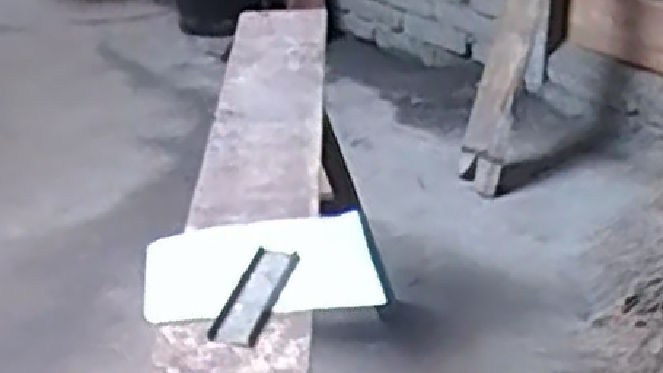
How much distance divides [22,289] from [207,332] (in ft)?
3.303

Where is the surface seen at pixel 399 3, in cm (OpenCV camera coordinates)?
(17.4, -46.7, 262.2)

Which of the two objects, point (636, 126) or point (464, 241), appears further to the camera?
point (636, 126)

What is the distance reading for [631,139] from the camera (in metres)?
2.079

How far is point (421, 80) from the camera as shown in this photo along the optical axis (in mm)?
2434

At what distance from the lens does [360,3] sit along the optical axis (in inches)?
108.61

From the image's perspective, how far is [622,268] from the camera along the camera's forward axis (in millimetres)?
1577

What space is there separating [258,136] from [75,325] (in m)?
0.633

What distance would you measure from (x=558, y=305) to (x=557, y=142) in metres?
0.578

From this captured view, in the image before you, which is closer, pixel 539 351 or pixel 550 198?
pixel 539 351

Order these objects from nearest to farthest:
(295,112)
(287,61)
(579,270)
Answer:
(295,112), (287,61), (579,270)

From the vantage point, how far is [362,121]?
2299 millimetres

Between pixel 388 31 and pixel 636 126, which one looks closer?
pixel 636 126

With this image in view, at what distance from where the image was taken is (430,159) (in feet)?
6.948

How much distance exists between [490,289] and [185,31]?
148.8 cm

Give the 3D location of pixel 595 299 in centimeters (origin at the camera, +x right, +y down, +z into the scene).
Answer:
(41.0, 17.6, 159.0)

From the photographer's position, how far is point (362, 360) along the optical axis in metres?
1.578

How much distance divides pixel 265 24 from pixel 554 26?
956 millimetres

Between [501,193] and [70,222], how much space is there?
85.5cm

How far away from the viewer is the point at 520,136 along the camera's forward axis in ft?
7.270

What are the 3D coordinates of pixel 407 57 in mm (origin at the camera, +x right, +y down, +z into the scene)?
(186, -318, 2526)

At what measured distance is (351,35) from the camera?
9.098 feet

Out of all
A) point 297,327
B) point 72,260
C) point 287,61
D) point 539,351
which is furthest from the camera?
point 72,260
